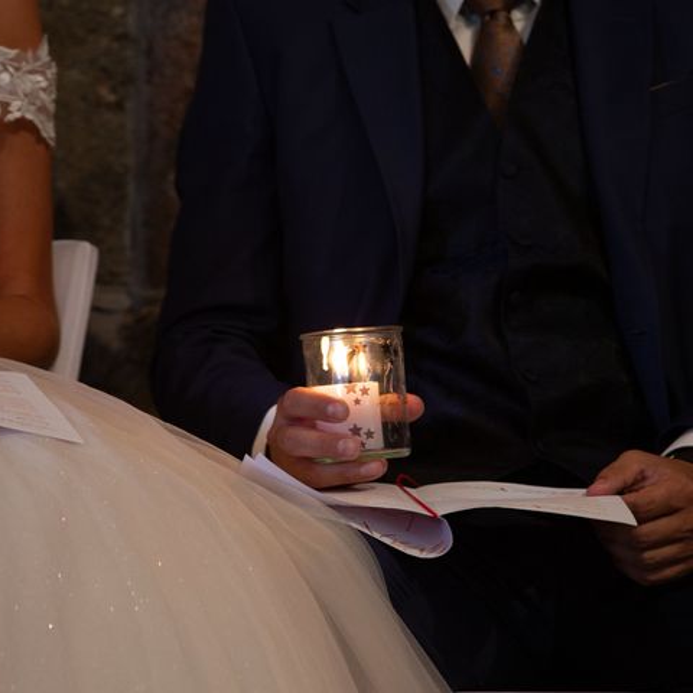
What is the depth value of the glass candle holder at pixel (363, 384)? About 142.8 cm from the camera.
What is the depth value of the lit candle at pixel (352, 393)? About 142.8 cm from the camera.
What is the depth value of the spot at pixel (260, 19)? About 178.4 cm from the camera.
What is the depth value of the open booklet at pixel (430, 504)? About 139.3 cm from the camera.
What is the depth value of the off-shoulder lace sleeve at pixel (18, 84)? About 179.8 cm from the camera.
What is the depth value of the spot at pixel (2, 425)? About 134.0 cm from the camera.
